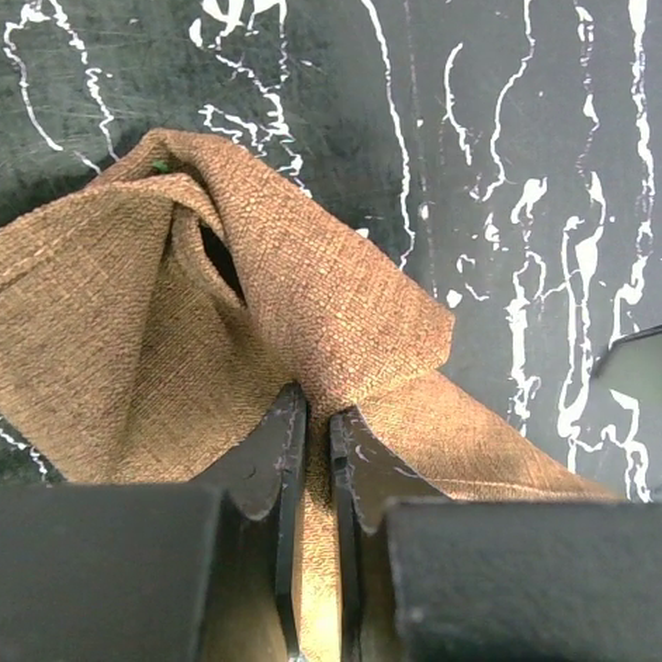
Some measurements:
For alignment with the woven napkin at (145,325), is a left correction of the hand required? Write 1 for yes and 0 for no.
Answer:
1
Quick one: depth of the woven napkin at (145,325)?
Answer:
12.8 centimeters
